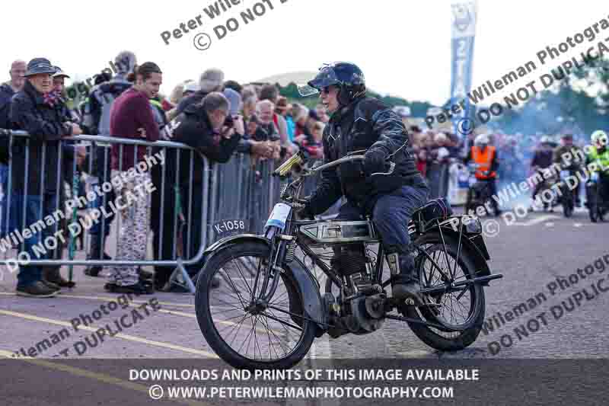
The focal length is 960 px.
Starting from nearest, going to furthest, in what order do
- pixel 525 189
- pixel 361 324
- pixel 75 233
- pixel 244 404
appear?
pixel 244 404, pixel 361 324, pixel 75 233, pixel 525 189

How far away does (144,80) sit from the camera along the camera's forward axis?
864cm

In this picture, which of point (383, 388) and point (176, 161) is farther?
point (176, 161)

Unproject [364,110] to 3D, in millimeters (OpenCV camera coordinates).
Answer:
(363, -565, 5832)

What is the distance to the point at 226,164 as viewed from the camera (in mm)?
9211

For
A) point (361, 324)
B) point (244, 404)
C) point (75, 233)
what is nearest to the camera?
point (244, 404)

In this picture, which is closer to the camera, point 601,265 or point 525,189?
point 601,265

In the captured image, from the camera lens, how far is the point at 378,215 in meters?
5.75

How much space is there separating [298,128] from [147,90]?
19.9ft

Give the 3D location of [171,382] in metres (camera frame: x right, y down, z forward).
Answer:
(-0.70, 0.95, 5.07)

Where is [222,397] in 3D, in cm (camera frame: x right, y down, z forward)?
(-41, 97, 480)

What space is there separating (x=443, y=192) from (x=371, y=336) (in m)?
17.9

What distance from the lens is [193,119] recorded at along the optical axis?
8.78 m

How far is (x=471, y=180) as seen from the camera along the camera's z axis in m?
25.2

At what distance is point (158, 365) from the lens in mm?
5480

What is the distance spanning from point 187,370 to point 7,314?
88.9 inches

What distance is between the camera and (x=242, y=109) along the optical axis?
11.3m

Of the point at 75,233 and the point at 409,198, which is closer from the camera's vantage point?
the point at 409,198

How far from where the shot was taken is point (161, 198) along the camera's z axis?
28.6 feet

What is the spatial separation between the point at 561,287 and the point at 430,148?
587 inches

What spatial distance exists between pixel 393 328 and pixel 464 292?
90cm

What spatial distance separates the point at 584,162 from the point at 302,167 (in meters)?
19.5

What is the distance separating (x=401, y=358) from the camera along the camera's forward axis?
19.4 feet
